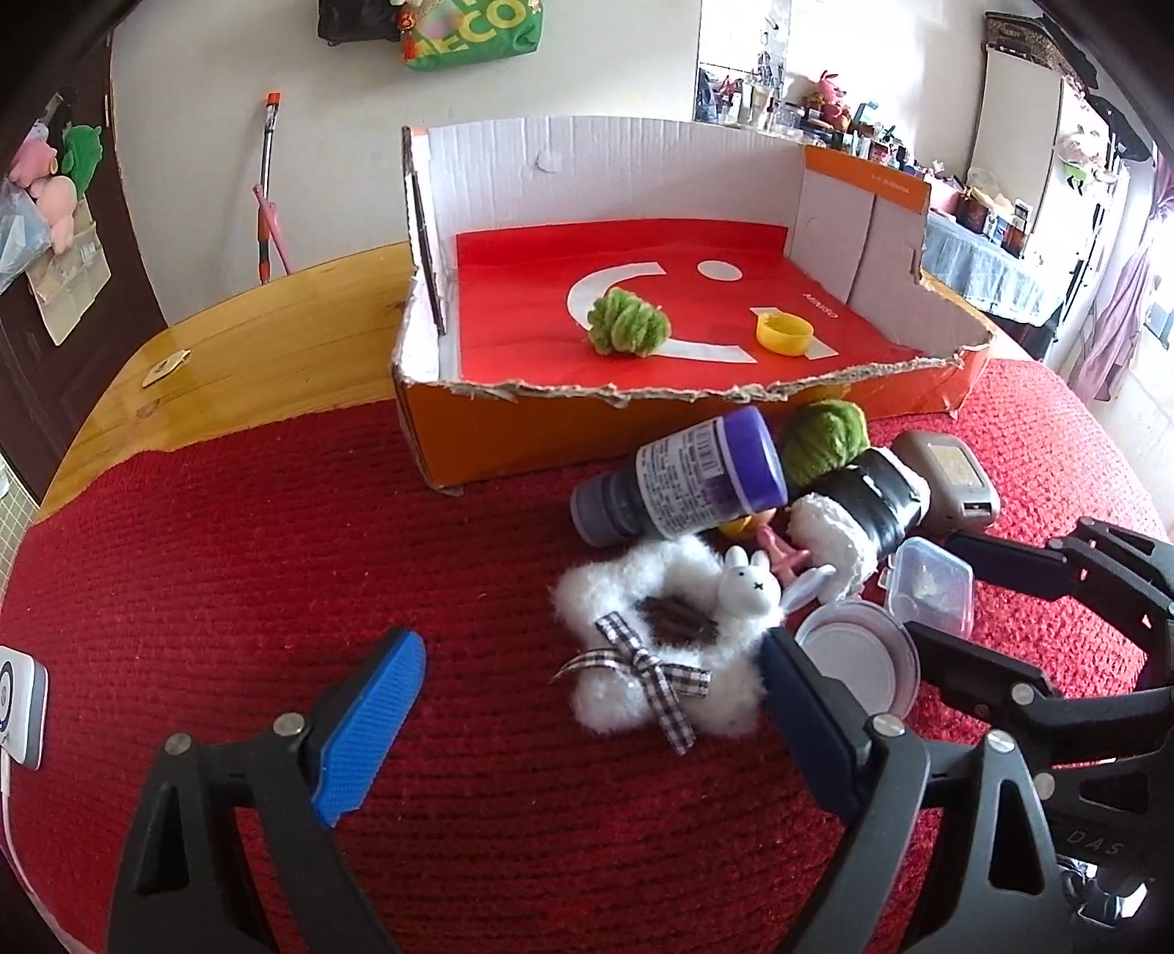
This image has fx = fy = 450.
Camera depth of the cardboard box seen at column 527, row 197 relative to the red cloth seen at column 226, row 577: farther.
Pushing the cardboard box seen at column 527, row 197 to the purple bottle seen at column 715, row 472 moves it, in depth from the camera, closer
Taking the red cloth seen at column 226, row 577 as reference, the cardboard box seen at column 527, row 197 appears on the right side in the photo.
Considering only the image's vertical axis, the way the cardboard box seen at column 527, row 197 lies from the red cloth seen at column 226, row 577 is up.
In this shot, the vertical image direction of the cardboard box seen at column 527, row 197 with respect to the purple bottle seen at column 715, row 472 is up.
Horizontal move in the image needed to bring the red cloth seen at column 226, row 577 to the purple bottle seen at column 715, row 472: right.
